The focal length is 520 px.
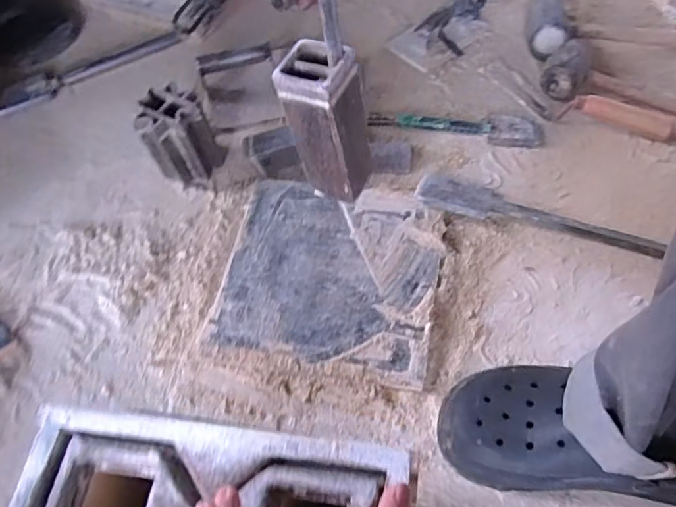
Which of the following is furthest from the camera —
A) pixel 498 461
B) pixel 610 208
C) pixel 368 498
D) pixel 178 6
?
pixel 178 6

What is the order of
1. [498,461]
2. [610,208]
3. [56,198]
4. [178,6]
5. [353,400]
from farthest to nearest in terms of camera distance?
[178,6]
[56,198]
[610,208]
[353,400]
[498,461]

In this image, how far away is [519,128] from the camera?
72.7cm

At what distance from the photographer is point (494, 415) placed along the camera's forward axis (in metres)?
0.48

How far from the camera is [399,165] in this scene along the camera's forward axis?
28.01 inches

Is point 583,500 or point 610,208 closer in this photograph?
point 583,500

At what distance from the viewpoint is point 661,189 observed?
0.66 metres

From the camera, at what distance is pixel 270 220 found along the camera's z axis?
0.68 m

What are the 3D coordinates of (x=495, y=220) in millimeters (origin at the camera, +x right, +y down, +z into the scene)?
(204, -43, 659)

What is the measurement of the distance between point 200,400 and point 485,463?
306mm

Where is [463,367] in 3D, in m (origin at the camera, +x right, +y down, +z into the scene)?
(0.140, 0.126, 0.572)

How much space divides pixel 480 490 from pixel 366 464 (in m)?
0.26

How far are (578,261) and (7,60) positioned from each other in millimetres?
917

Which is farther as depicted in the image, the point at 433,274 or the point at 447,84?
the point at 447,84

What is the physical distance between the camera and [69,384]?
23.63 inches

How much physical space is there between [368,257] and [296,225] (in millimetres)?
102

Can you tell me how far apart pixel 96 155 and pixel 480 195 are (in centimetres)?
53.8

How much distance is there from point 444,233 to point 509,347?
0.521 ft

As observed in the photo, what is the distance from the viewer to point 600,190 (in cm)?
67.5

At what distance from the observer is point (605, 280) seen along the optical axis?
597 mm

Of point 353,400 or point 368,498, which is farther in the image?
point 353,400

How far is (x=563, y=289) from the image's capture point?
23.68 inches

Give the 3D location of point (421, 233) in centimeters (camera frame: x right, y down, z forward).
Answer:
(10.4, -2.5, 64.2)
